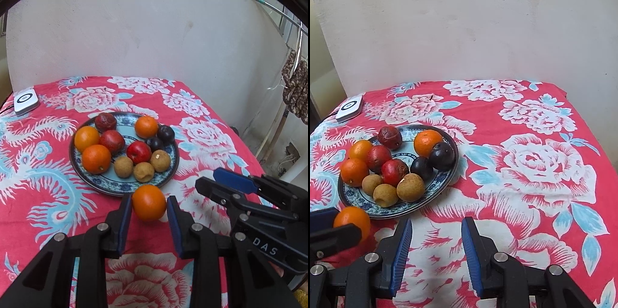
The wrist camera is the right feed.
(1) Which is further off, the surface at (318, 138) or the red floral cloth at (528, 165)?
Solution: When the surface at (318, 138) and the red floral cloth at (528, 165) are compared by camera distance, the farther is the surface at (318, 138).
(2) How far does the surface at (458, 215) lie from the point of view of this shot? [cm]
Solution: The distance from the camera to the surface at (458, 215) is 16.1 cm.
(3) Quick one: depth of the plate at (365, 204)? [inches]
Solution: The range from the camera to the plate at (365, 204) is 6.7 in.
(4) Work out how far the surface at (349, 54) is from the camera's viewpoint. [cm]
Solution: The surface at (349, 54) has a depth from the camera of 36.4 cm.
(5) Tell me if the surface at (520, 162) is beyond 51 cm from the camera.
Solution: no
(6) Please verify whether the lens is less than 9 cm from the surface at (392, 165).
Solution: no
